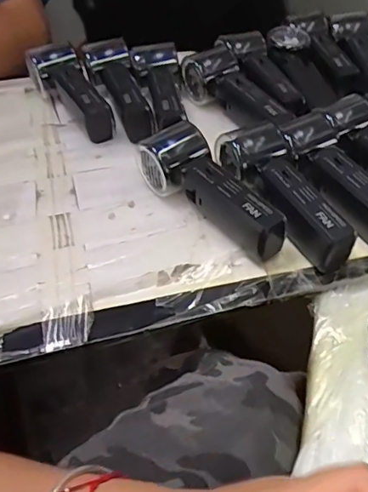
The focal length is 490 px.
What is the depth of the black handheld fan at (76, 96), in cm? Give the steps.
Opposite edges: (41, 46), (101, 142)
True span ≈ 12.5 cm
Apparent span = √((101 - 41)² + (142 - 46)²) = 113 px
Distance from the camera = focal length × true span / apparent span = 490 × 12.5 / 113 = 54.2 cm
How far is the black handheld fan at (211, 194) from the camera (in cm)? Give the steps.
Opposite edges: (151, 136), (272, 258)
True span ≈ 15.1 cm
Apparent span = √((272 - 151)² + (258 - 136)²) = 172 px
Distance from the camera = focal length × true span / apparent span = 490 × 15.1 / 172 = 43.0 cm
